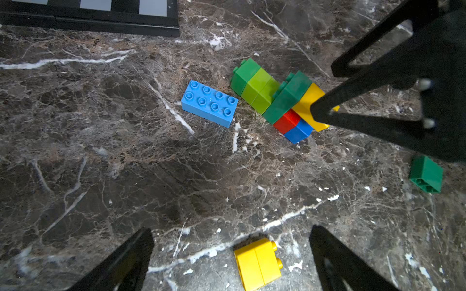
[request] A hand reaching in from which edge of the photo is less likely to knock the yellow brick near (314,92), left or right?
[reply] left
[request] Suppose each object is pasted where the other one was. Is the yellow brick near (314,92) now to the left or right of the blue brick near (204,101)?
[reply] left
